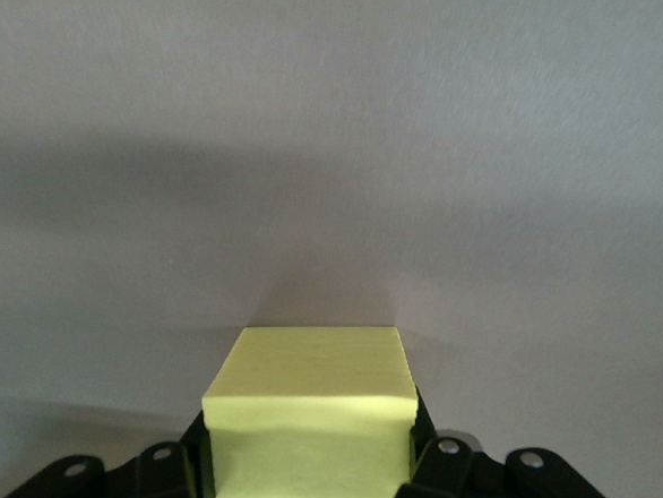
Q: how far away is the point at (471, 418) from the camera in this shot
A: Somewhere near 192 millimeters.
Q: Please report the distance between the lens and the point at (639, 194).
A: That's 166 millimeters.
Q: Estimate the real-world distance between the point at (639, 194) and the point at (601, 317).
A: About 52 millimeters, straight-line.
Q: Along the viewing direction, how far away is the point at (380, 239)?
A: About 173 millimeters from the camera.
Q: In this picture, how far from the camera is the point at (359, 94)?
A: Roughly 159 millimeters from the viewpoint.
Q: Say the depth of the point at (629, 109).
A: Maybe 158 millimeters.
